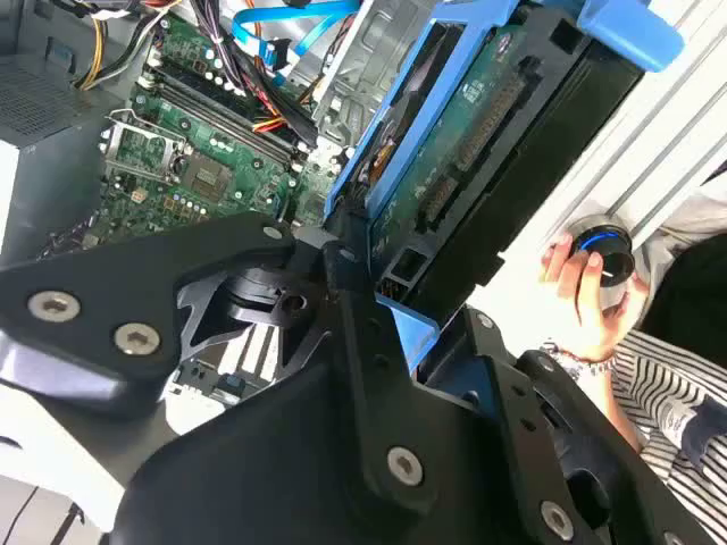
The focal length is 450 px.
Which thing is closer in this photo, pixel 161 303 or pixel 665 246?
pixel 161 303

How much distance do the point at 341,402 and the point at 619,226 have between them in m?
0.489

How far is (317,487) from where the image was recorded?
0.196 feet

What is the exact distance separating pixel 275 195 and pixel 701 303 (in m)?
0.705

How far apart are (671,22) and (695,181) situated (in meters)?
0.160

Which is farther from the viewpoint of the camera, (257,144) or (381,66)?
(257,144)

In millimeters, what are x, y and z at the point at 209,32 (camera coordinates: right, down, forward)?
(-111, -175, 328)

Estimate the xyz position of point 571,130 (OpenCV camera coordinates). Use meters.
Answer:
(0.045, -0.030, 0.096)

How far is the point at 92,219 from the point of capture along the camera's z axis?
477mm

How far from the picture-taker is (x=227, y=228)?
0.100 m

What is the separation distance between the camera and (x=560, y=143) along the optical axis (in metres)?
0.098

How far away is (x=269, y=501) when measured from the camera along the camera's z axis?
55 millimetres

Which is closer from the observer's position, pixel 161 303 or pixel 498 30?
pixel 161 303

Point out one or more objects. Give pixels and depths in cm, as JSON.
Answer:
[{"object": "disk", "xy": [477, 148], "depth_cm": 10.6}]

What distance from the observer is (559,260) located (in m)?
0.471

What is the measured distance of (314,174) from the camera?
0.446 m

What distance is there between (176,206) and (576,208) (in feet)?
1.380

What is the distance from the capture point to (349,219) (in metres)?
0.144
